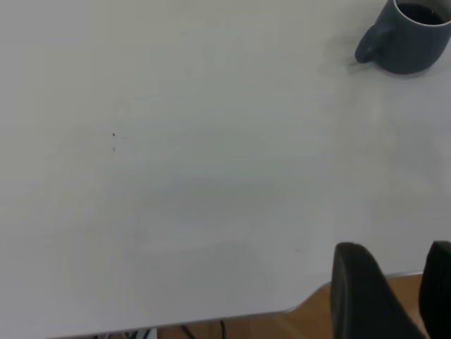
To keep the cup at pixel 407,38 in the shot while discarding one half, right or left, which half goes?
Left
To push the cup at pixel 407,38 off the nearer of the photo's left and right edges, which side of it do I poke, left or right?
Left
